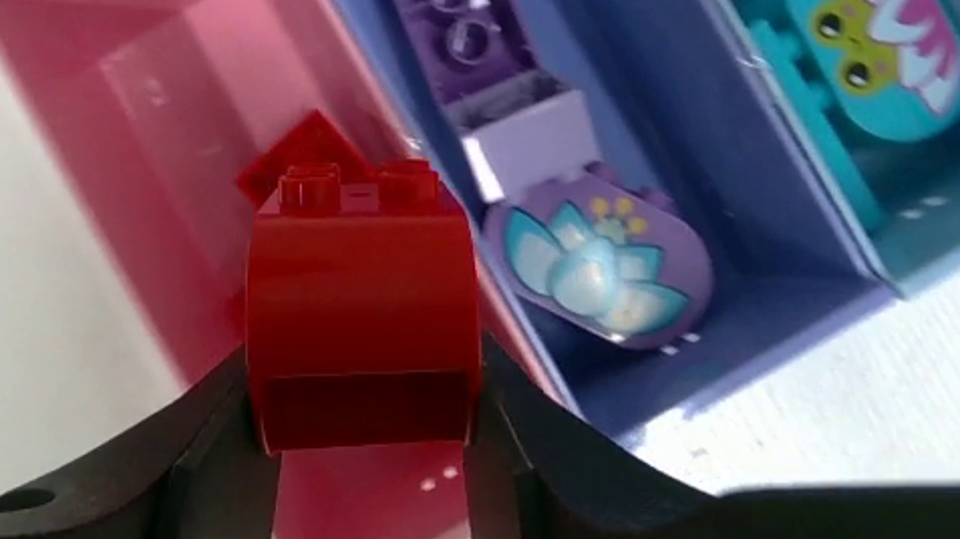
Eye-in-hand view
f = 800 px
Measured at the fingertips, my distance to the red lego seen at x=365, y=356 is 3.4 cm.
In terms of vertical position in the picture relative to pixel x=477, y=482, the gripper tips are further up.
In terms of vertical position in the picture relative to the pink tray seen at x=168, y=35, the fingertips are further down.
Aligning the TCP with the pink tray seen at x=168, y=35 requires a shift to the left.
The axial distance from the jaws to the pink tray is 12.9 cm.
